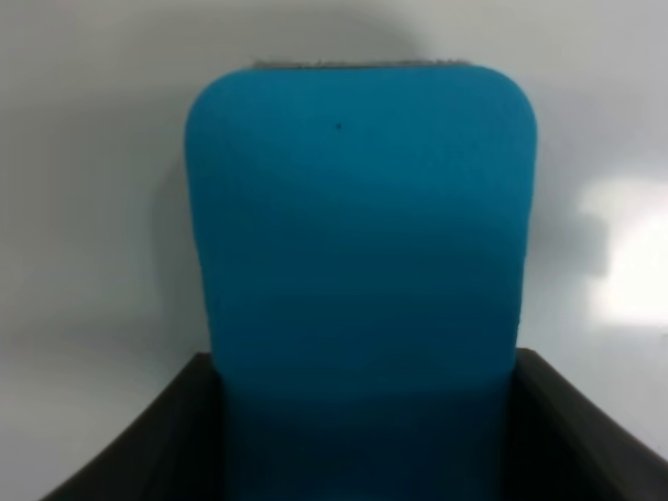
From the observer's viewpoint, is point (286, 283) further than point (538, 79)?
No

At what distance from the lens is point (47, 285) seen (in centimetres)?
17.3

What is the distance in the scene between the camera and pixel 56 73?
0.160 metres

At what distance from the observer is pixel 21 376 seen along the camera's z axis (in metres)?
0.180

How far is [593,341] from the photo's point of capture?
0.563ft

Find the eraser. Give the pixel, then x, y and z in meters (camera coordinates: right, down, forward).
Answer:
[362, 238], at (0.004, -0.002, 0.104)

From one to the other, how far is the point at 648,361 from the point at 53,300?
15.3 centimetres

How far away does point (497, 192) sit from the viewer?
0.334 feet

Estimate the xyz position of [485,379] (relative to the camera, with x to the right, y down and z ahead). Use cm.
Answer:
(2.5, 2.1, 11.2)

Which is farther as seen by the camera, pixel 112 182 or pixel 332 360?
pixel 112 182

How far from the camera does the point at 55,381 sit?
18.0 cm

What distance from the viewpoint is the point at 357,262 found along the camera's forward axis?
0.344 ft

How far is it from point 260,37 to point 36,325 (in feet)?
0.305

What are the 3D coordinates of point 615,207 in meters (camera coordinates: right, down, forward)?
(0.068, -0.010, 0.163)

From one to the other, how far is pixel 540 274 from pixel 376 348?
0.075 meters

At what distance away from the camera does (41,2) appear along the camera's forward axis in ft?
0.516

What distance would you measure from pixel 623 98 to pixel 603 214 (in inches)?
1.08

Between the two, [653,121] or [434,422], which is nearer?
[434,422]
